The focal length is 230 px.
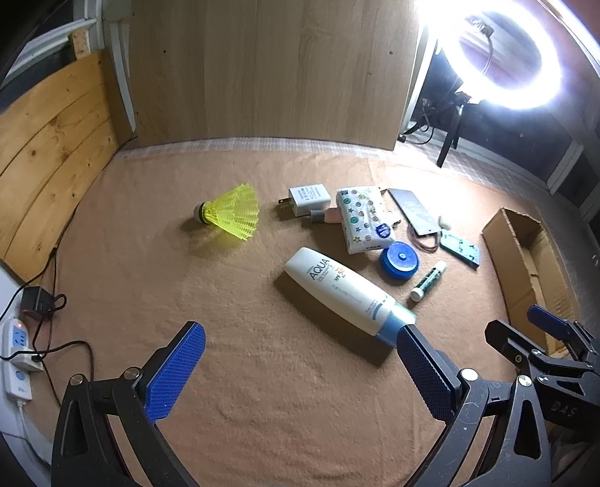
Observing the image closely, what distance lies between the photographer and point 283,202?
0.299 metres

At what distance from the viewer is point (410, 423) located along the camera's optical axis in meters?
0.157

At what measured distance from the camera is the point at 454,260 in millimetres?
278

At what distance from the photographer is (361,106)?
372mm

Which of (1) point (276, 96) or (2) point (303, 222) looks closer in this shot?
(2) point (303, 222)

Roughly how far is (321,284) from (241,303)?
0.083 meters

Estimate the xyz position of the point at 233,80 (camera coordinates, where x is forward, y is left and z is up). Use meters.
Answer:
(0.331, 0.121, 0.298)

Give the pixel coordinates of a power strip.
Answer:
(16, 346)

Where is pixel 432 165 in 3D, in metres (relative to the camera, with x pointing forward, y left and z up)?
(0.426, -0.288, 0.174)

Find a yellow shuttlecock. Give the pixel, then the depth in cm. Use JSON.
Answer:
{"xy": [233, 214], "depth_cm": 25.4}

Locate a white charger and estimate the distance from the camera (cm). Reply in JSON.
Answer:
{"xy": [308, 199], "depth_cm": 28.7}

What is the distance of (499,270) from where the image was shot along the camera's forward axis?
0.864ft

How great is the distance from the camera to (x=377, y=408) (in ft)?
0.555

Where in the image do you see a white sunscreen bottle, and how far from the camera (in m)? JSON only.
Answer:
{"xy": [338, 289], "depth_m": 0.214}

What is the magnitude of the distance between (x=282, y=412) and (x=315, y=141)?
43.7 cm

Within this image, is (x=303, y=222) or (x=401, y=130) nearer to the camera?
(x=303, y=222)

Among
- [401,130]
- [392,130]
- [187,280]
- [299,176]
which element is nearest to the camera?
[187,280]

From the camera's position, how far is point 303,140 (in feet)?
1.380

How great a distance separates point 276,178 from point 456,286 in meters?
0.301

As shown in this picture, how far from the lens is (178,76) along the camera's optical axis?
0.307 meters

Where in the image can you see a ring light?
(504, 55)

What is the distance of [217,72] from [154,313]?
401 millimetres
